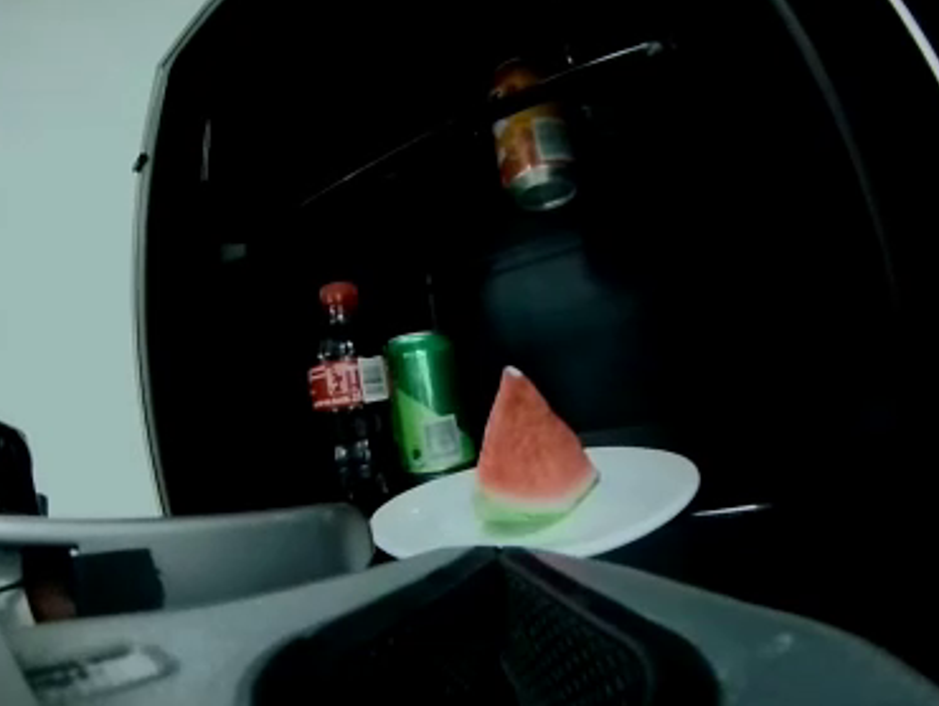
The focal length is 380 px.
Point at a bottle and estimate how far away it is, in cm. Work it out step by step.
Location: (351, 392)
Edge pixels: (313, 400), (389, 394)
Size in pixels = sqrt((389 - 313)^2 + (400 - 394)^2) = 76 px
Physical size: about 5.3 cm
Distance from the camera = focal length * physical size / size in pixels = 380 * 5.3 / 76 = 26.5 cm
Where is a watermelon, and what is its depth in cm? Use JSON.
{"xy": [554, 455], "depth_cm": 17.6}
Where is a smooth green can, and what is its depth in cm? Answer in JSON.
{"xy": [430, 432], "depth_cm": 28.8}
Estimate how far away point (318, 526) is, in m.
0.10
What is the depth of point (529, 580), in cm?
9.0
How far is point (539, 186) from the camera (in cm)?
26.6
